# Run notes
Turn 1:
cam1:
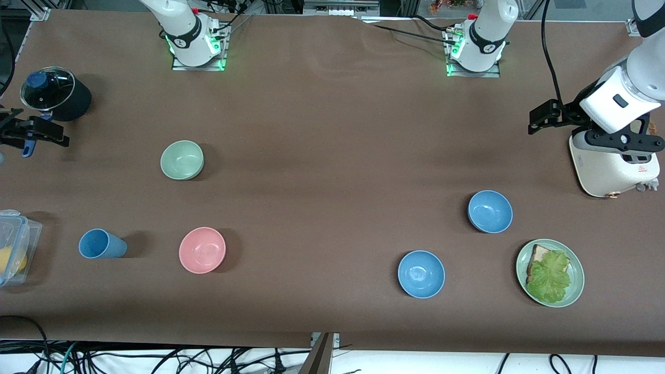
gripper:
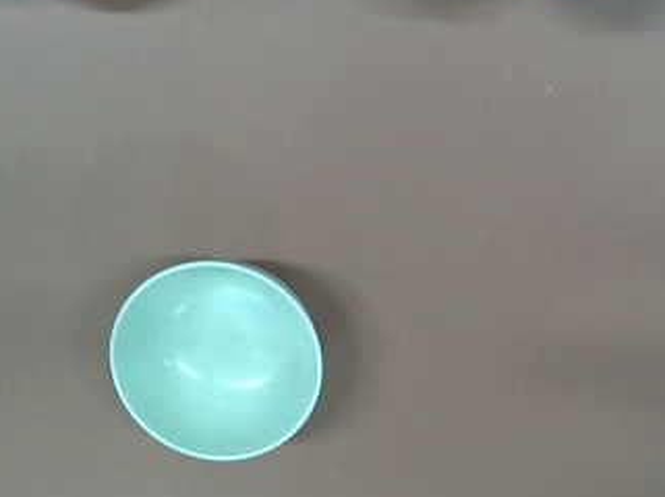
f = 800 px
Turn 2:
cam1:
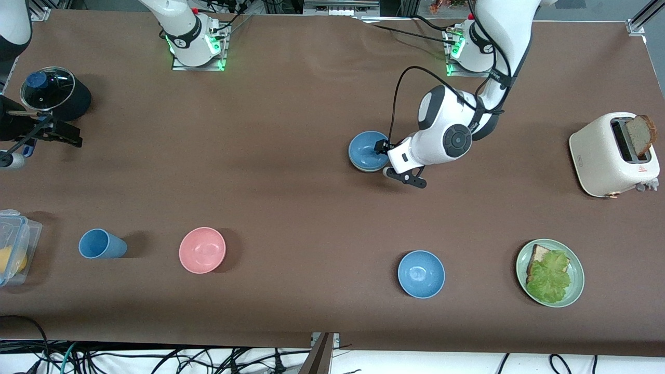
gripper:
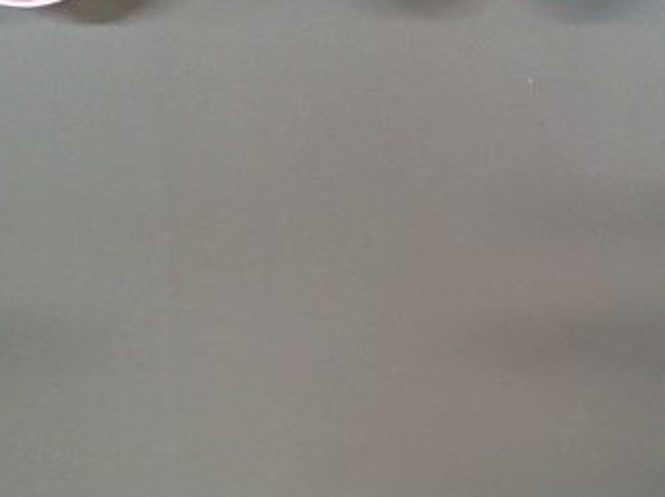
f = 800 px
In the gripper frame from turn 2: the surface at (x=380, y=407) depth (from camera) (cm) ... 58.1
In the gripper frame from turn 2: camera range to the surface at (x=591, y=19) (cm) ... 50.7
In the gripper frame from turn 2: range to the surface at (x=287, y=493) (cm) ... 60.2
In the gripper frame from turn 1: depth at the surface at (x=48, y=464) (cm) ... 61.2
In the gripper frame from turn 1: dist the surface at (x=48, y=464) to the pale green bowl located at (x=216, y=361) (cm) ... 16.2
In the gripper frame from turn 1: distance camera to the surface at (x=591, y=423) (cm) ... 55.3
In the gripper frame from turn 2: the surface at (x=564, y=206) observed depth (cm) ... 53.8
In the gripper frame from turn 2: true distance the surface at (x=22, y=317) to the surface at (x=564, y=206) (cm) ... 38.0
